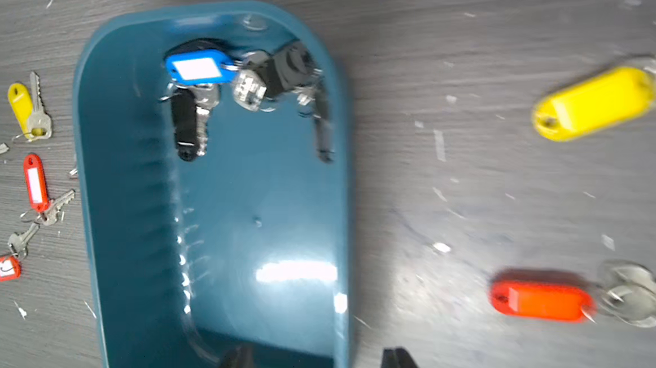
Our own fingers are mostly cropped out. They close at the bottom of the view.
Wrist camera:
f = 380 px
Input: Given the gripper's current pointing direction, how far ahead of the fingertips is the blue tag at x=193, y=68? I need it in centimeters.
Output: 16.6 cm
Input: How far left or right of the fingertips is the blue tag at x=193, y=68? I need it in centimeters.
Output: left: 8.4 cm
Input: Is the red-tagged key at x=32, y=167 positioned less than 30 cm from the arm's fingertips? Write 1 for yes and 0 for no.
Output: 0
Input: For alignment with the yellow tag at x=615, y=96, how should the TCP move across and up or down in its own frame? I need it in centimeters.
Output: right: 13.1 cm, up: 3.0 cm
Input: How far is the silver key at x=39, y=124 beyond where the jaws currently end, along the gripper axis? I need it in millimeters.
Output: 240 mm
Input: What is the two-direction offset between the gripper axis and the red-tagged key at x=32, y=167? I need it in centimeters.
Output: left: 27.2 cm, down: 8.1 cm
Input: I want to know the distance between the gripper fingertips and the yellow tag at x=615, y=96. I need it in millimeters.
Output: 171 mm
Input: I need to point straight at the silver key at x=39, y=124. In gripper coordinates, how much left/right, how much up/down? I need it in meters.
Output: left: 0.254 m, down: 0.042 m
